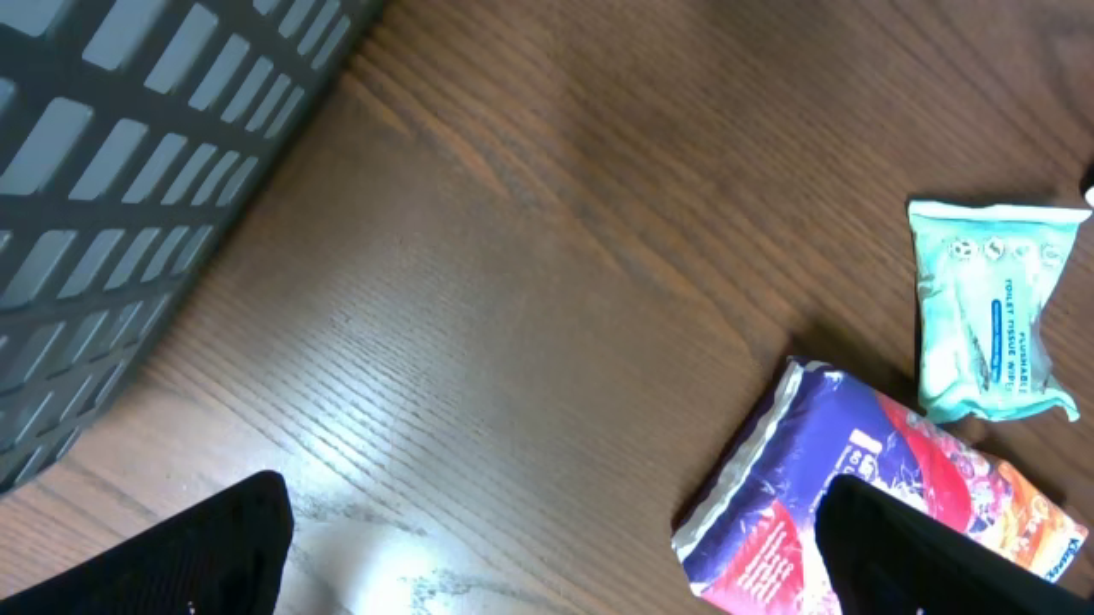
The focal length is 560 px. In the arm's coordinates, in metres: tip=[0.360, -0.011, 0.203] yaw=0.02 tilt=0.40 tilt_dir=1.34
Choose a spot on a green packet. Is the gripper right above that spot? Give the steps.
Green packet: pixel (994, 250)
Going straight down, the gripper lands at: (508, 343)
Error right in the image ~ 0.255 m
Error up in the image ~ 0.054 m
Image right, in the arm's axes = (cos(yaw), sin(yaw)) = (cos(0.02), sin(0.02)) = (1.000, 0.020)
Image up, in the arm's axes = (-sin(yaw), cos(yaw)) = (-0.020, 1.000)
Move = error right * image right + error up * image up = 0.255 * (1.000, 0.020) + 0.054 * (-0.020, 1.000) = (0.254, 0.059) m
New position = tip + move = (0.360, -0.011) + (0.254, 0.059) = (0.614, 0.048) m
Length of the move = sqrt(0.254**2 + 0.059**2) = 0.261 m
Lined up (within 0.02 m)? 0.261 >= 0.02, so no
